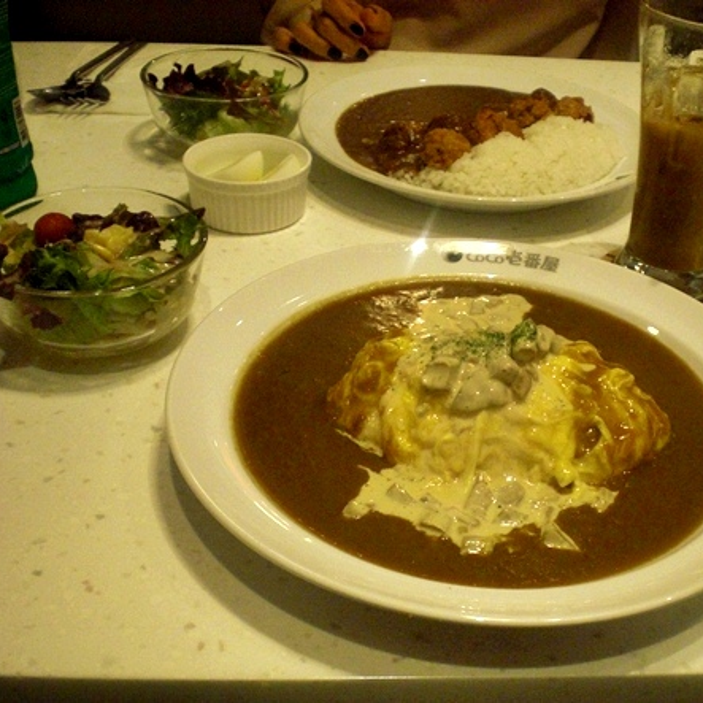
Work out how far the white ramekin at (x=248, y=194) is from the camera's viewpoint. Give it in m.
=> Maybe 0.784m.
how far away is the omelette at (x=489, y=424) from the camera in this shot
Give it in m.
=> That's 0.614m.
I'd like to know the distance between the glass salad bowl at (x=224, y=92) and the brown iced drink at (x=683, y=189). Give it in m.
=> Around 0.341m.
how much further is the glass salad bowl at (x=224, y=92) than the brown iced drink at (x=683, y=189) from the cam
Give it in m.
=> About 0.145m further away.
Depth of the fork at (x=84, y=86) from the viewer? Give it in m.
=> About 0.960m.
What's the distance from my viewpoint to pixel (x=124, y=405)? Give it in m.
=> Estimated at 0.655m.
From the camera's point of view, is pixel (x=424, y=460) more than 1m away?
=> Nope.
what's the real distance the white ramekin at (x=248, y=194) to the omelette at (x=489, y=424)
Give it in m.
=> Just about 0.260m.
